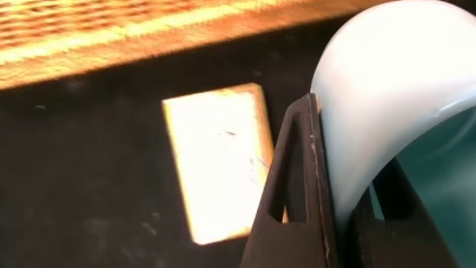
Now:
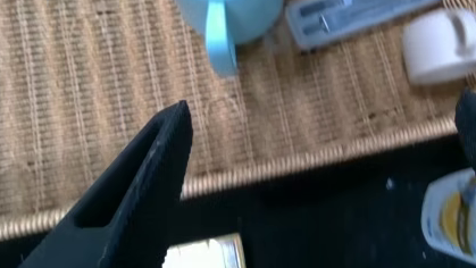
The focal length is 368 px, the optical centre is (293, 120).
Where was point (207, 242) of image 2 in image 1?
[223, 93]
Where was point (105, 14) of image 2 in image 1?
out of view
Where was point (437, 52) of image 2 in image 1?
out of view
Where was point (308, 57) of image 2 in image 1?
out of view
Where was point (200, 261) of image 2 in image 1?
[219, 110]
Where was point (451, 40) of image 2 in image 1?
out of view
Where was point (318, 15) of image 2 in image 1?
out of view
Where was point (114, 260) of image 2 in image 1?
on the gripper
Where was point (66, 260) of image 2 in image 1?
on the gripper
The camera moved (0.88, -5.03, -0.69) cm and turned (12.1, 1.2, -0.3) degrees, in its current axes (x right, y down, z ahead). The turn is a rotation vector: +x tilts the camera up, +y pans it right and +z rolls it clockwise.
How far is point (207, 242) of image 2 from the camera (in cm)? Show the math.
Same point in image 1: (223, 93)
Lens distortion: small
With the camera's turn undone = (223, 93) rotated by (-12.1, -1.2, 0.3) degrees = (214, 171)
Shift in y = 171 − 242 = -71 px
Pixels from centre = 171 − 120 = 51 px
Depth = (focal length × move down − pixels from centre × move ahead) ÷ shift = (368 × (-5.03) − 51 × (-0.69)) ÷ (-71) = (-1851.04 − (-35.19)) ÷ (-71) = -1815.85 ÷ (-71) = 25.6 cm
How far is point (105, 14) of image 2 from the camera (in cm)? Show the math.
Same point in image 1: out of view, so can't triangulate
Depth by eye ≈ 27.2 cm
